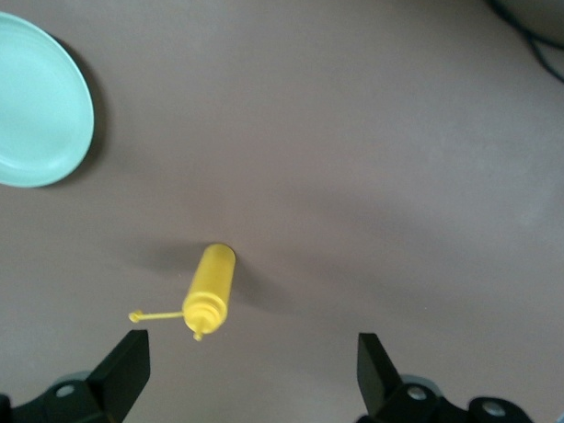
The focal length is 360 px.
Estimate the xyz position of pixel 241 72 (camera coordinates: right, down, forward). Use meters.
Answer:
(-0.051, -0.174, 0.443)

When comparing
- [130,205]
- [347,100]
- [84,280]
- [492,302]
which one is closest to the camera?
[347,100]

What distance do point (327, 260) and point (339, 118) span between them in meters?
0.20

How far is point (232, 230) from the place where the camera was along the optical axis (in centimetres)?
50.7

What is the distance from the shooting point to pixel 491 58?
0.45 m

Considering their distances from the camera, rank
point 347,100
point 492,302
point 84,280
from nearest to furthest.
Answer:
point 347,100 < point 84,280 < point 492,302

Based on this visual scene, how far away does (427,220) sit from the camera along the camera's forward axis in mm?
514

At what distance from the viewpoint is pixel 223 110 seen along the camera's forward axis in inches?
17.97

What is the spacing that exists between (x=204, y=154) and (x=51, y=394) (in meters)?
0.39

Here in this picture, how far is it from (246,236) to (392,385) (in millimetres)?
407

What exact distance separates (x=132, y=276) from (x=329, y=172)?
0.33m

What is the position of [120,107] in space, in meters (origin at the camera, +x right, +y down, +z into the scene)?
(-0.205, -0.133, 0.450)

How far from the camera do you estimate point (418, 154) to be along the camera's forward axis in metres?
0.48

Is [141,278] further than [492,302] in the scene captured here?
No

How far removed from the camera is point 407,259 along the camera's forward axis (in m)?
0.53

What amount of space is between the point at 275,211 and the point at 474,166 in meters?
0.28

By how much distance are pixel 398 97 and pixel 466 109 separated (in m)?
0.09

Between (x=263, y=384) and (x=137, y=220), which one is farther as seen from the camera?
(x=263, y=384)

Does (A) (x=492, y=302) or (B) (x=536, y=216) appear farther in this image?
(A) (x=492, y=302)

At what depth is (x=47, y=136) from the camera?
450 mm

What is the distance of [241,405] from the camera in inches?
23.86

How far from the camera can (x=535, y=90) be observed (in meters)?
0.46

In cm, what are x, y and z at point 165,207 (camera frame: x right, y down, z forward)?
(-16.2, -0.6, 49.3)
